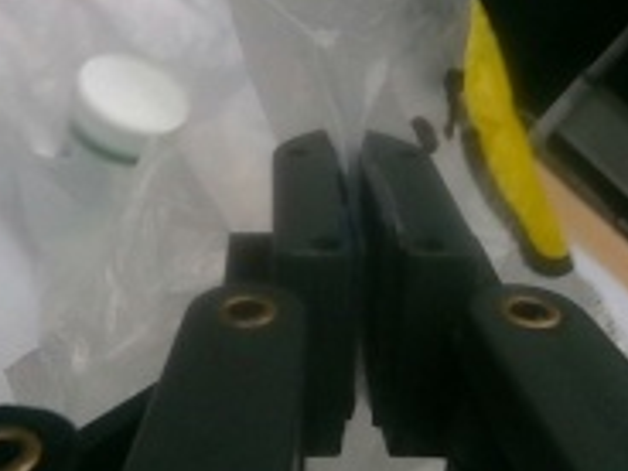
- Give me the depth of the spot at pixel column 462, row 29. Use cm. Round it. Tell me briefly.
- Looks like 12cm.
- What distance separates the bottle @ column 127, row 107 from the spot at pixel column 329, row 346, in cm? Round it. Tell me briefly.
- roughly 18cm
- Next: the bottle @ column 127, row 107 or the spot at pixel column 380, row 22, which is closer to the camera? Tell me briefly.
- It's the spot at pixel column 380, row 22.
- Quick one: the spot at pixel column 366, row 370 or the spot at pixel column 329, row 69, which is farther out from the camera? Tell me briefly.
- The spot at pixel column 329, row 69, I'd say.
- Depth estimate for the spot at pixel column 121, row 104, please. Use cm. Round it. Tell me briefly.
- 24cm.
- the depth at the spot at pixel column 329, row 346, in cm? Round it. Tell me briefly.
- It's roughly 8cm from the lens.
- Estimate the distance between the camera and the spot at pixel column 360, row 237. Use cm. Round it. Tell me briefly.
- About 9cm from the camera.
